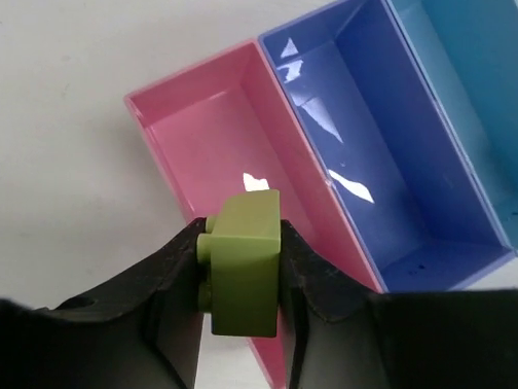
Relative to the gripper, is the light blue bin near column 465, row 29 on the left? Write 1 for yes and 0 for no. 0
How far left or right of the fingertips is the purple-blue bin near column 341, row 61? Roughly is fine. Reply in plain English. 7 cm to the right, roughly.
On which side, left or right, of the fingers is the pink bin near column 223, row 135? Reply in plain English. The answer is left.
fingertips to the light blue bin near column 465, row 29, forward component along the gripper's pointing direction only? Roughly is fine. Reply in plain English. Roughly 16 cm ahead of the tips.
